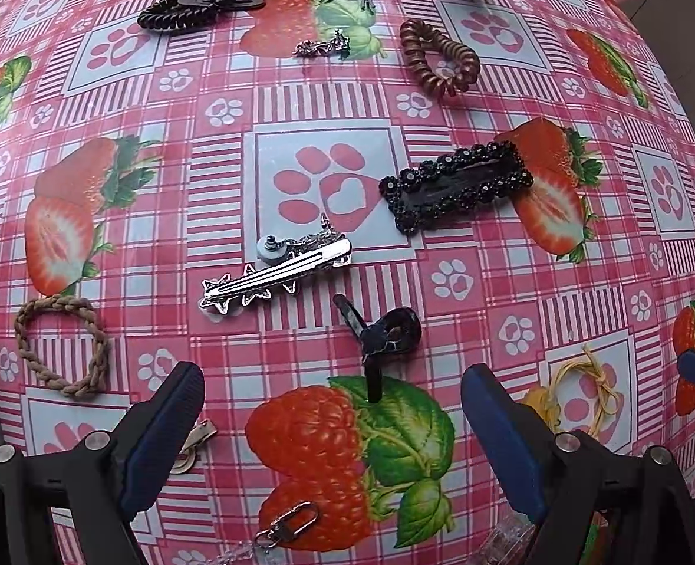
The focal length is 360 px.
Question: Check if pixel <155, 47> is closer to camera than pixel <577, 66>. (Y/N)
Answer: Y.

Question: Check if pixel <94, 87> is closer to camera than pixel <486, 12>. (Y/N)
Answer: Y.

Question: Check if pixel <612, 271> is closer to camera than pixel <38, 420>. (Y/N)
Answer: N.

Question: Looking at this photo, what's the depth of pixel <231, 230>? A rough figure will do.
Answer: 15 cm.

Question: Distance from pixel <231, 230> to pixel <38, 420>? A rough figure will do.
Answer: 14 cm.

